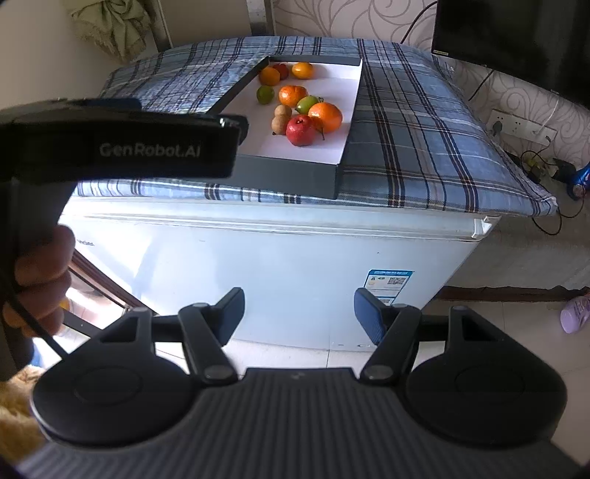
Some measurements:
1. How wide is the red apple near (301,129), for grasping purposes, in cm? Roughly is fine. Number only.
4
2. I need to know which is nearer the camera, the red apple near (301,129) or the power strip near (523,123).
red apple
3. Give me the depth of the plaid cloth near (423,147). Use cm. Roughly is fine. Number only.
30
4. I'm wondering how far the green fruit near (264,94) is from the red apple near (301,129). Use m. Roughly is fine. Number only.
0.13
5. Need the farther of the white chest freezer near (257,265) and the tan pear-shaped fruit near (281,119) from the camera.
white chest freezer
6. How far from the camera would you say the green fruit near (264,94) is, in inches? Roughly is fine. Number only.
14
